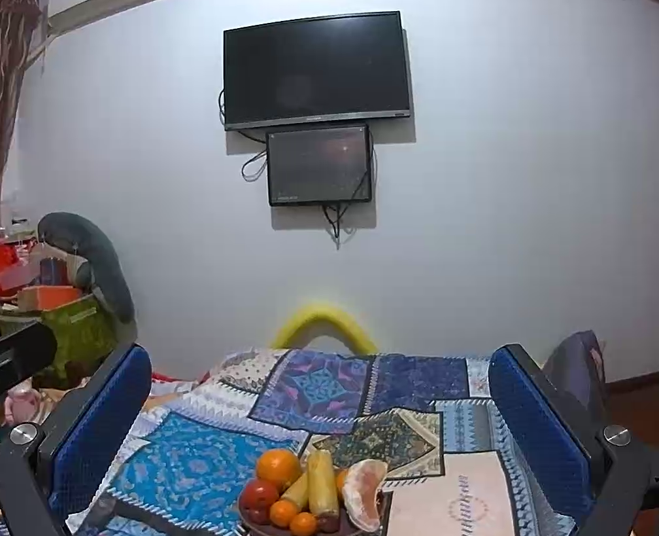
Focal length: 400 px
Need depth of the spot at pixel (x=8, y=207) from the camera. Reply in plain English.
The spot at pixel (x=8, y=207) sits about 162cm away.
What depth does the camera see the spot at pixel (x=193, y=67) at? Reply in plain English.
Close to 153cm.
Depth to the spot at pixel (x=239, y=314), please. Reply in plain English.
Maybe 169cm.
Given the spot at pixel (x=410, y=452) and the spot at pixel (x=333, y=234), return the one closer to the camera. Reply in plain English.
Looks like the spot at pixel (x=410, y=452).
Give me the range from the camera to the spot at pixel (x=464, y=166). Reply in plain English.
Its depth is about 147cm.
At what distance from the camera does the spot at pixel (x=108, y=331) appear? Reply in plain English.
That's 167cm.
